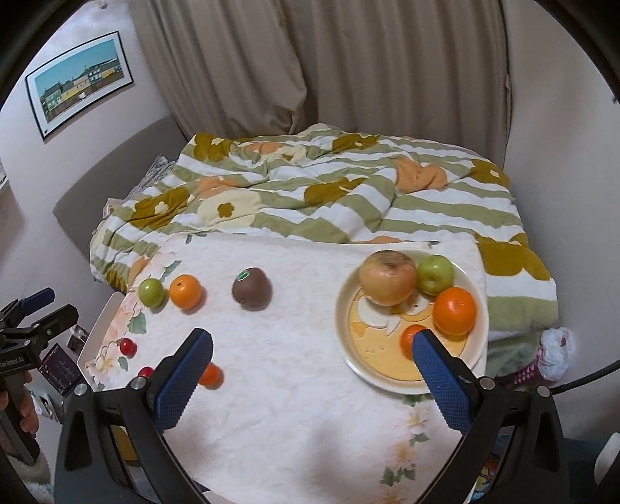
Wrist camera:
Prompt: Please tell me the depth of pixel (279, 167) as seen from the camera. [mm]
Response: Around 933 mm.

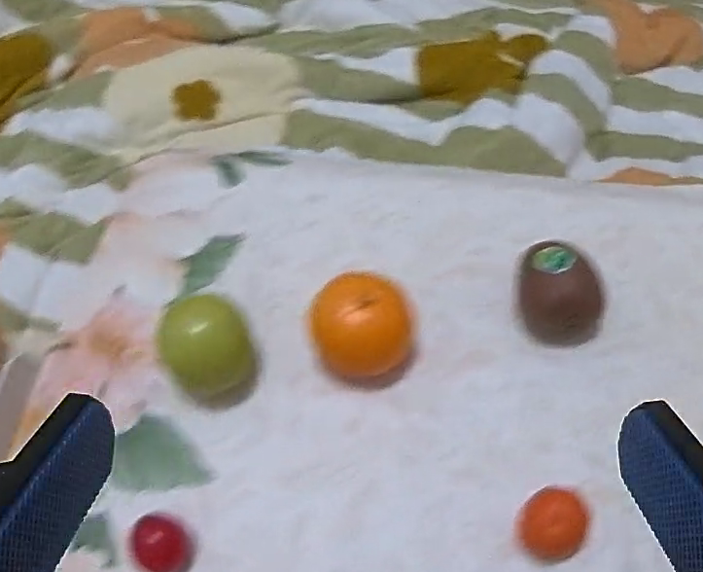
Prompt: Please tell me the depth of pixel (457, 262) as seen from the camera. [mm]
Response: Around 388 mm.

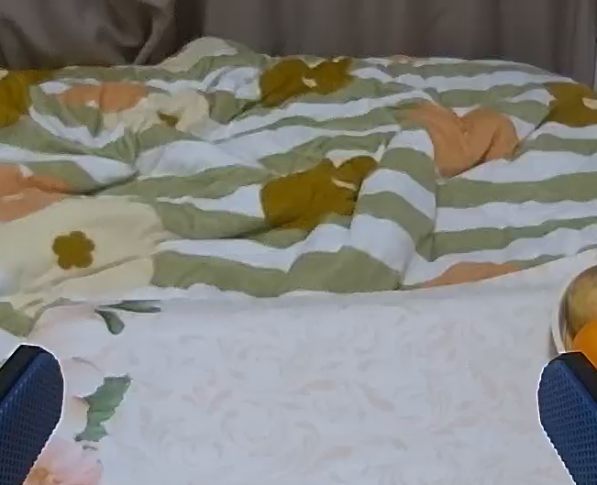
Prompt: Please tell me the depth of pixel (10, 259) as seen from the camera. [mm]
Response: Around 790 mm.

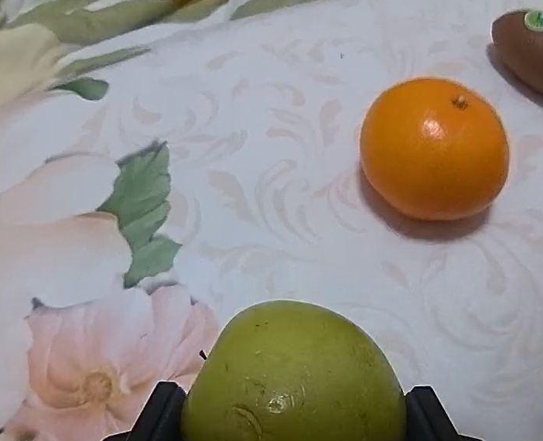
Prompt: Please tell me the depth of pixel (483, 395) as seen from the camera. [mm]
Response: Around 148 mm.

